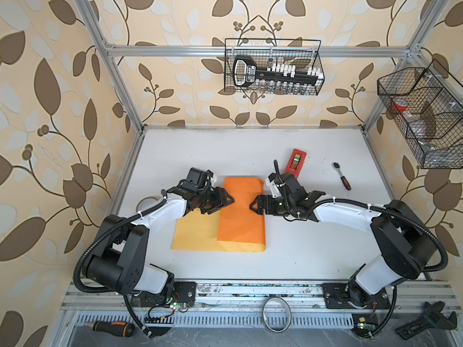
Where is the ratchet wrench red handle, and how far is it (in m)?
(335, 165), 1.063 m
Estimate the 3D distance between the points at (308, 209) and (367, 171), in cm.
56.4
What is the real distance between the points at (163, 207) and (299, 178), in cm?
64.5
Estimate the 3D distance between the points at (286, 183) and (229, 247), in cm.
32.8
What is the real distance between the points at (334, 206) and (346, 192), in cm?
46.1
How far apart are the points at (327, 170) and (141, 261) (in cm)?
84.9
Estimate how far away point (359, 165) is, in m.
1.079
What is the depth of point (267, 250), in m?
0.846
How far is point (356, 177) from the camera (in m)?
1.034
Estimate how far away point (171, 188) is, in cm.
67.6
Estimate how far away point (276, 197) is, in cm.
82.0
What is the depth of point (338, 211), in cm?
57.0
